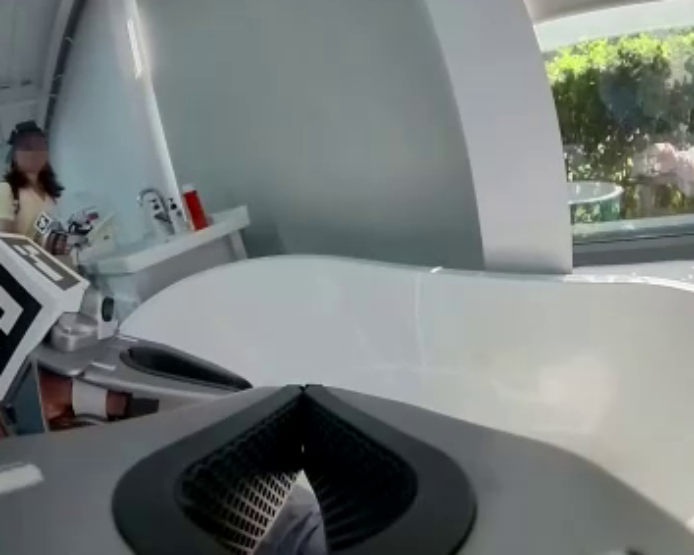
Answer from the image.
[INFO] depth reading for the surface at 336,218: 41.1 inches
[INFO] more remote of the surface at 412,285 and the surface at 77,114: The surface at 77,114
[INFO] the surface at 318,283 depth from viewpoint: 34.4 inches
[INFO] the surface at 408,375 depth: 33.1 inches
[INFO] true distance the surface at 77,114 to the surface at 273,293: 105.6 inches
